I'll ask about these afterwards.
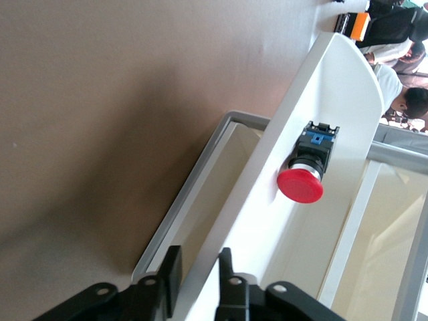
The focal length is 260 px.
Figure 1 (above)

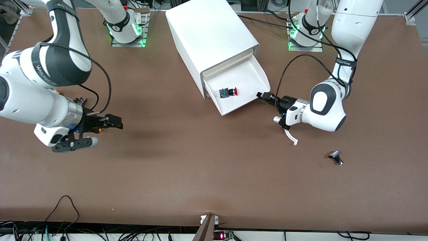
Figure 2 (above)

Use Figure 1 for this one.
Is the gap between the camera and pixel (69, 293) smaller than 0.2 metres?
No
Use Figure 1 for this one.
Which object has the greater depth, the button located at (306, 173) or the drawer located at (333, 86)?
The drawer, by depth.
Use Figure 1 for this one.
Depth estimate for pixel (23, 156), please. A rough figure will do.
The camera is 0.18 metres from pixel (23, 156).
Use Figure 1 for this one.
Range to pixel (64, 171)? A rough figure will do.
Roughly 0.21 metres.
